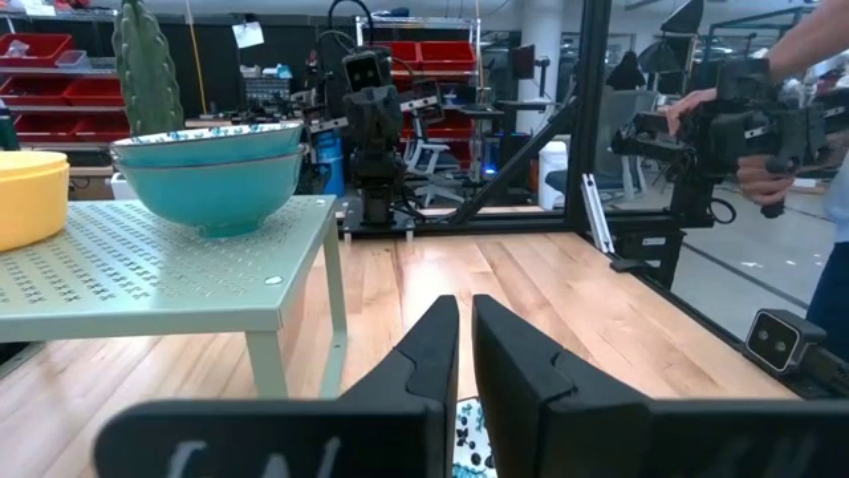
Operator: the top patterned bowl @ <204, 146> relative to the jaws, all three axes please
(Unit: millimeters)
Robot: The top patterned bowl @ <204, 146> is 136 mm to the left, 25 mm up and 147 mm forward.
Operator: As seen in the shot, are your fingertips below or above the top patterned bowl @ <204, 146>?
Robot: The fingertips appear below the top patterned bowl @ <204, 146> in the shot.
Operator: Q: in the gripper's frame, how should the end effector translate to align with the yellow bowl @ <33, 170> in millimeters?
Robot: 261 mm to the left and 7 mm up, roughly.
